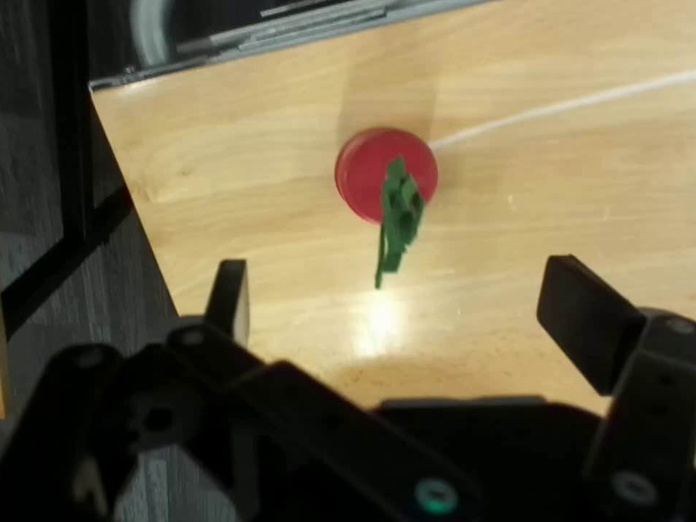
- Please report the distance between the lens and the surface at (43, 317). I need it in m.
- roughly 1.384 m
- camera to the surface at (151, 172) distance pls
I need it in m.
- roughly 0.333 m
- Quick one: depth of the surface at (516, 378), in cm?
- roughly 36.3 cm
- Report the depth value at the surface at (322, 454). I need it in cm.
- roughly 7.7 cm
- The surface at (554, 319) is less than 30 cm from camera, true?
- yes
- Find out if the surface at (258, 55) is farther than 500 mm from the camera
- no
